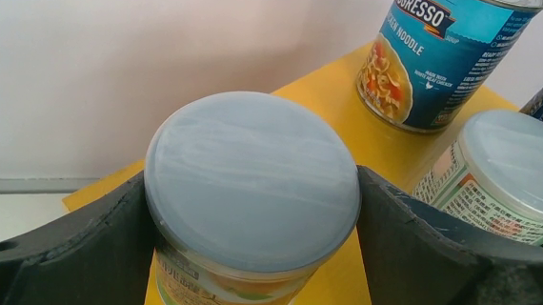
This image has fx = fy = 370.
Prompt: To list the Progresso can at [466, 1] ahead of the small pale-lidded can at [251, 178] when naming things across the image from one edge to the other, which edge, right or left, do you begin at?
Response: right

Prompt: After an up-down flip of the picture, where would the small pale-lidded can at [251, 178] sit relative to the Progresso can at [466, 1]: left or right?
Response: left

